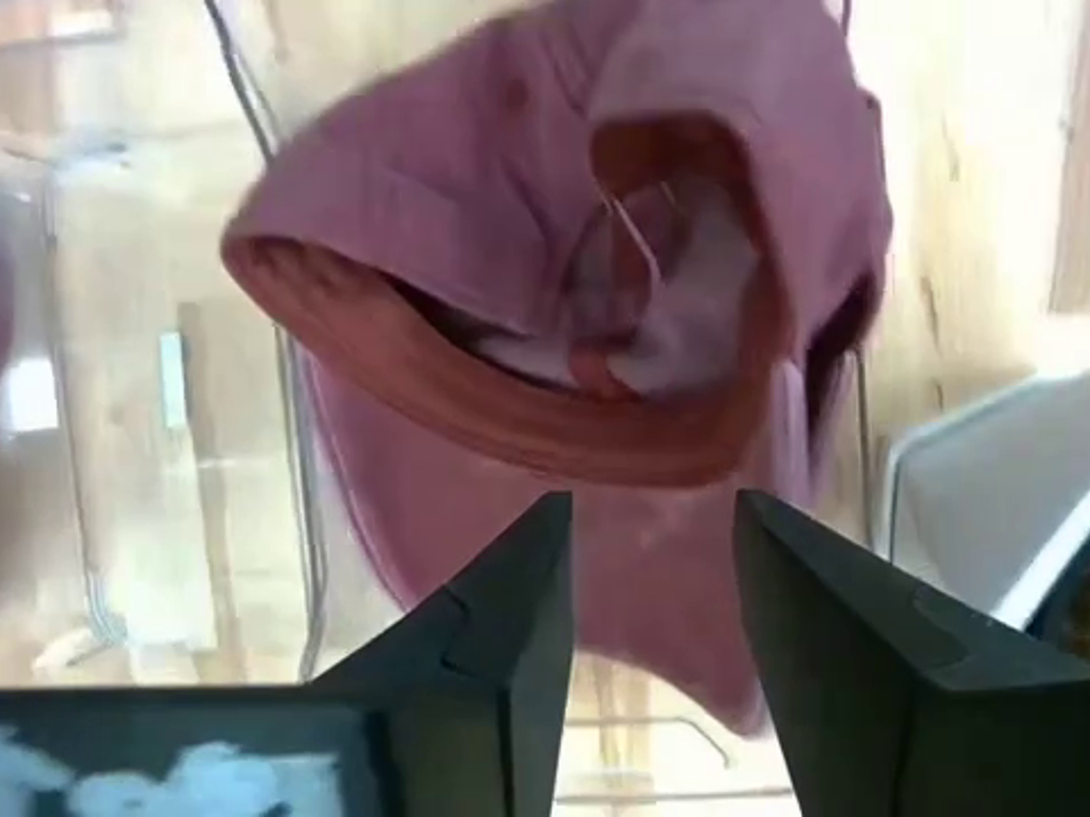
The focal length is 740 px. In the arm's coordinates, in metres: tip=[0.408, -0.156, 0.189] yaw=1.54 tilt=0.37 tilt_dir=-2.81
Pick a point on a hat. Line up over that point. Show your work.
Hat: at (582, 296)
Spot straight below the gripper: (685, 463)
Error right in the picture ≈ -0.035 m
Error up in the picture ≈ 0.052 m
Picture right, in the arm's axes = (cos(yaw), sin(yaw)) = (cos(1.54), sin(1.54)) = (0.031, 1.000)
Picture up, in the arm's axes = (-sin(yaw), cos(yaw)) = (-1.000, 0.031)
Move = error right · picture right + error up · picture up = -0.035 · (0.031, 1.000) + 0.052 · (-1.000, 0.031) = (-0.053, -0.033) m
Target = tip + move = (0.408, -0.156) + (-0.053, -0.033) = (0.355, -0.189) m
Distance to move = √((-0.053)² + (-0.033)²) = 0.062 m
Already lined up (within 0.02 m)? 0.062 ≥ 0.02, so no
